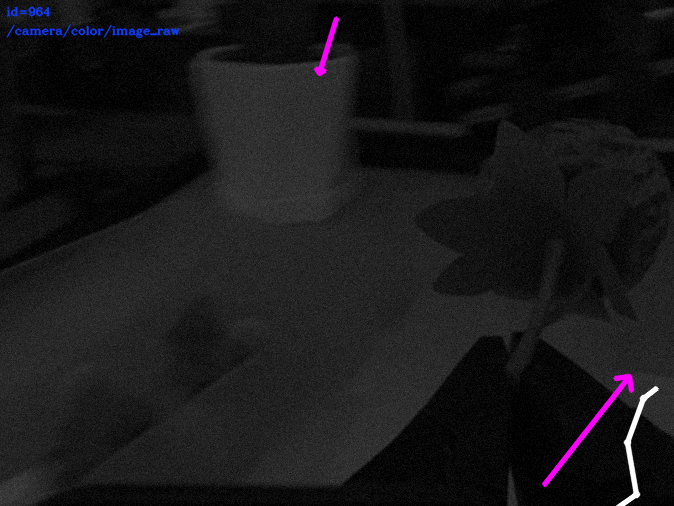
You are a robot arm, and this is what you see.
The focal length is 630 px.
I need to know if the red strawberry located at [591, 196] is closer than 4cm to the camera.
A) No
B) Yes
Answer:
A
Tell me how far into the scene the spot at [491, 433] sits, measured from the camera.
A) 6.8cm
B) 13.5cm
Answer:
A
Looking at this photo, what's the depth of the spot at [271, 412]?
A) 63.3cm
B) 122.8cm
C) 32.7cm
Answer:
C
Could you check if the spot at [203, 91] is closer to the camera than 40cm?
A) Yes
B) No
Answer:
B
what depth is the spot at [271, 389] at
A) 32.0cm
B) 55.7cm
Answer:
A
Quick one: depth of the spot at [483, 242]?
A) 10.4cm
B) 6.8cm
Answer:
A
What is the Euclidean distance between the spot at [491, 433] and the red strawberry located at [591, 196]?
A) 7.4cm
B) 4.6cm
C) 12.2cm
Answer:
B
